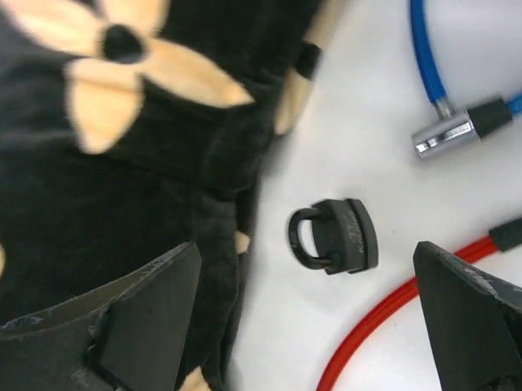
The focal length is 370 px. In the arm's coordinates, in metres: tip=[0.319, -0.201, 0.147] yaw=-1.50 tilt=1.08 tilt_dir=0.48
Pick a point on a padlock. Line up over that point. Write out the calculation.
Padlock: pixel (343, 227)
Where the gripper would land: (428, 238)
Error right in the image ≈ -0.046 m
Error up in the image ≈ 0.008 m
Image right, in the arm's axes = (cos(yaw), sin(yaw)) = (cos(-1.50), sin(-1.50)) = (0.071, -0.997)
Image up, in the arm's axes = (-sin(yaw), cos(yaw)) = (0.997, 0.071)
Move = error right × image right + error up × image up = -0.046 × (0.071, -0.997) + 0.008 × (0.997, 0.071) = (0.005, 0.046) m
Goal = tip + move = (0.319, -0.201) + (0.005, 0.046) = (0.324, -0.155) m
Distance to move = √(0.005² + 0.046²) = 0.046 m
Lined up before the move (within 0.02 m)? 0.046 ≥ 0.02, so no
